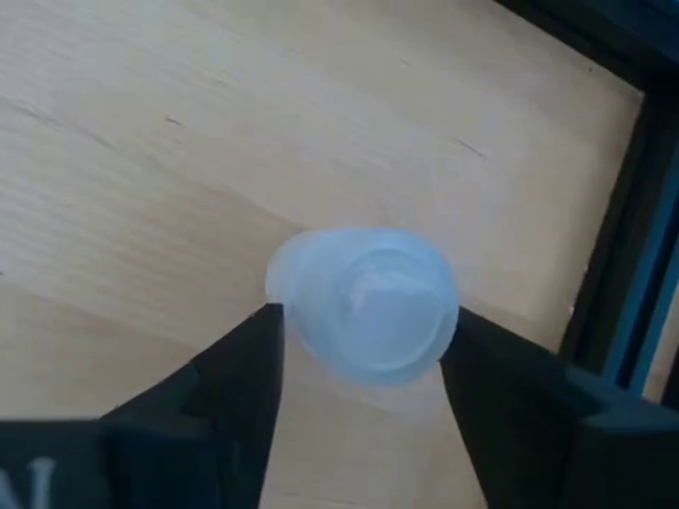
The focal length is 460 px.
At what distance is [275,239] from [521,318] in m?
0.095

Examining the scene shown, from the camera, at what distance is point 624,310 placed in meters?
0.163

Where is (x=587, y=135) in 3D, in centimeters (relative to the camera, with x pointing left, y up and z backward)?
(-9.5, 4.6, -17.8)

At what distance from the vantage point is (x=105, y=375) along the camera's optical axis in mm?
131

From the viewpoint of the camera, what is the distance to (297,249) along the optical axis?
0.146 meters

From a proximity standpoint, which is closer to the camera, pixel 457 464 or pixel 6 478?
pixel 6 478

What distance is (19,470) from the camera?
34mm

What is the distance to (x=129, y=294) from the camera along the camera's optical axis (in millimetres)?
133

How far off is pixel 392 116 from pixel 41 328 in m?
0.126

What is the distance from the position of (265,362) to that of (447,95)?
0.119 metres

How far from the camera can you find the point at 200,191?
13.8 cm

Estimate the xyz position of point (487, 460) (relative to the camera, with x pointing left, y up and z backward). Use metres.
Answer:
(-0.027, -0.038, -0.084)

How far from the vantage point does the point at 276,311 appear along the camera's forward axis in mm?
106

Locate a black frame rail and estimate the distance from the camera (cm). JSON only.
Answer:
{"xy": [641, 212], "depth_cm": 17.0}

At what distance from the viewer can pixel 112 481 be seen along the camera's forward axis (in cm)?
3.5

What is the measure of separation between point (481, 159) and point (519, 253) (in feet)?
0.123

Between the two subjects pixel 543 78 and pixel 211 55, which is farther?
pixel 543 78

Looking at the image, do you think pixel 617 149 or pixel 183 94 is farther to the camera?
pixel 617 149
